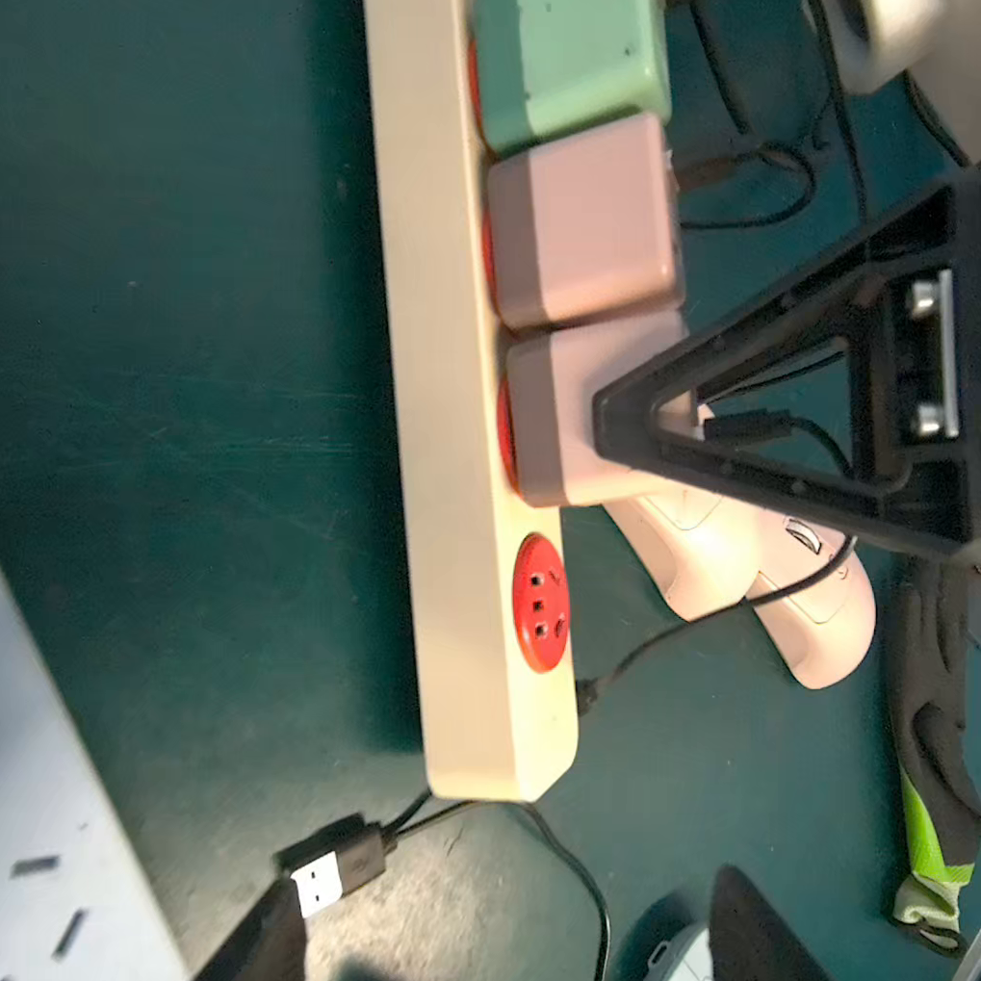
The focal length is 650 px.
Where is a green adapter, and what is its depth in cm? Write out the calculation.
Pixel: (570, 30)
Opposite edges: (476, 54), (663, 14)
Apparent size = √((663 - 476)² + (54 - 14)²) = 191 px
Actual size ≈ 4.5 cm
Depth = focal length × actual size / apparent size = 650 × 4.5 / 191 = 15.3 cm
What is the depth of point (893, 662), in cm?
38.5
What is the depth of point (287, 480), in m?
0.175
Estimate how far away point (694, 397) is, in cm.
15.1
